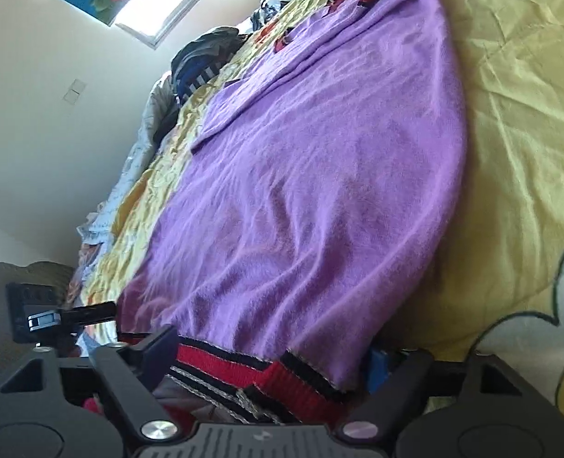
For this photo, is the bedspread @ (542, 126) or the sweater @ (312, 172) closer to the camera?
the bedspread

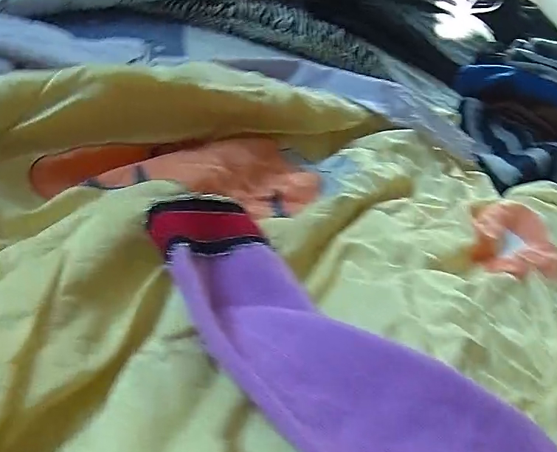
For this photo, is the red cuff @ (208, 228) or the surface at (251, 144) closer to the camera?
the red cuff @ (208, 228)

